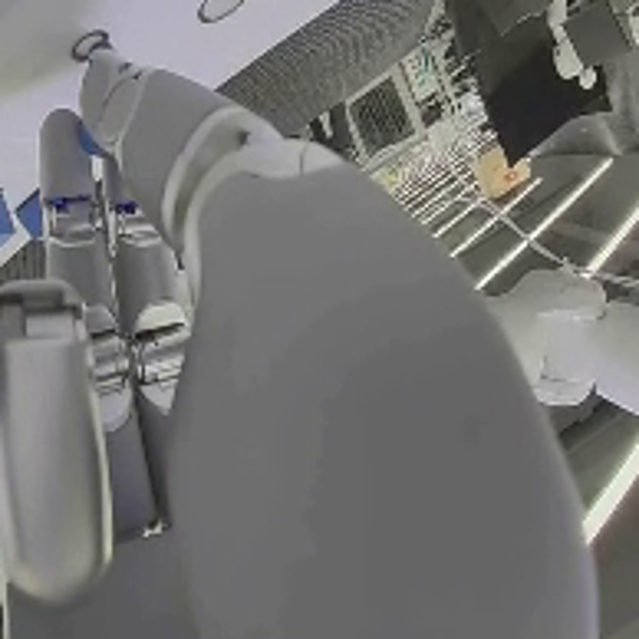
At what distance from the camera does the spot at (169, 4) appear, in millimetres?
Approximately 116 millimetres
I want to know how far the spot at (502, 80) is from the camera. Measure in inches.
Approximately 91.8 inches
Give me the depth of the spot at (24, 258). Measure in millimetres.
Approximately 281 millimetres
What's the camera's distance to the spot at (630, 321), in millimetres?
Approximately 418 millimetres
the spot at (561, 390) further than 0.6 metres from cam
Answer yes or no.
No
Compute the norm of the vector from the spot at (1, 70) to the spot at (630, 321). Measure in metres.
Approximately 0.534 metres
